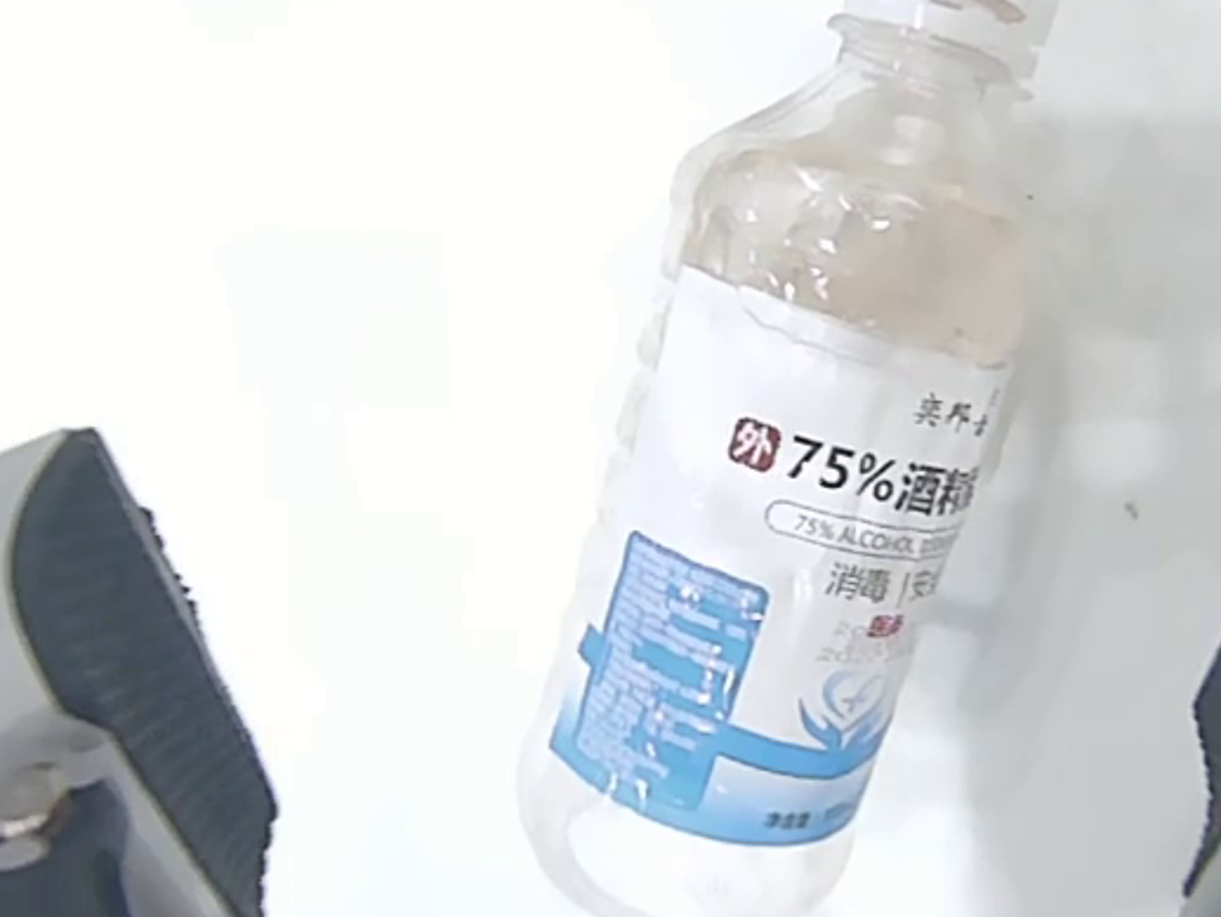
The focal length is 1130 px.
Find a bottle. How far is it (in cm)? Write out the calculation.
Pixel: (812, 430)
Edges: (641, 377), (987, 469)
Size in the image = √((987 - 641)² + (469 - 377)²) = 358 px
True size ≈ 5.8 cm
Depth = focal length · true size / size in the image = 1130 · 5.8 / 358 = 18.3 cm
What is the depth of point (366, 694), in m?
0.271
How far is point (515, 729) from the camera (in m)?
0.266
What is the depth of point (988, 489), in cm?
23.3
